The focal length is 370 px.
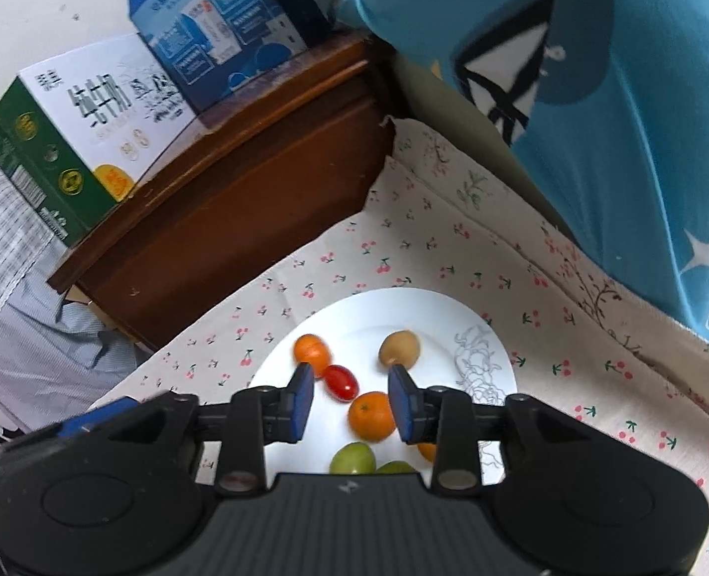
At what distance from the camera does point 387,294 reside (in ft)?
0.95

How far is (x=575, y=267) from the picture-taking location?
165mm

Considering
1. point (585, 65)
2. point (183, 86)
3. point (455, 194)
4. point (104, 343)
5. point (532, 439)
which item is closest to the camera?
point (532, 439)

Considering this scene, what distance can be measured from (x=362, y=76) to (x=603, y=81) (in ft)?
0.92

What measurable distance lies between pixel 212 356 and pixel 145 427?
1.007 ft

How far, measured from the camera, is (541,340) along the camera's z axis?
0.703ft

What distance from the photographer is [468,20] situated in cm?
13.7

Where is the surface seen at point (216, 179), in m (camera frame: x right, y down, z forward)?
(-0.142, -0.112, 0.353)

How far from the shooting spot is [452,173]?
0.26 meters

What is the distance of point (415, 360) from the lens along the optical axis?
0.24 metres

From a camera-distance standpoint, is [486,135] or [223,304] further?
[223,304]

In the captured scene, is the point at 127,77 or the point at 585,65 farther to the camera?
the point at 127,77

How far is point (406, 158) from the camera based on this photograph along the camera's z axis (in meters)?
0.34

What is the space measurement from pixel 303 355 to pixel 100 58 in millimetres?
470

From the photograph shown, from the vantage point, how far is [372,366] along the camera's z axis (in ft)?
0.87

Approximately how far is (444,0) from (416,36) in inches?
2.55

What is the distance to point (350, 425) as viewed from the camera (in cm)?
22.0

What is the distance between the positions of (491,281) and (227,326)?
271mm

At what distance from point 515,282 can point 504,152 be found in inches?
3.58

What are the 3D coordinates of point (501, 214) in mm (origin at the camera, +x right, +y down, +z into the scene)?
(94, -47, 222)

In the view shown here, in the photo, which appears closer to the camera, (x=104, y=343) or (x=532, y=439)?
(x=532, y=439)

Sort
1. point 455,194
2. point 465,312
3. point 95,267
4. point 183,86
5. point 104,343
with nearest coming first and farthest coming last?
point 465,312 < point 455,194 < point 95,267 < point 183,86 < point 104,343

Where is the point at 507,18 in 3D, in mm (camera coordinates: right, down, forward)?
(61, -107, 109)
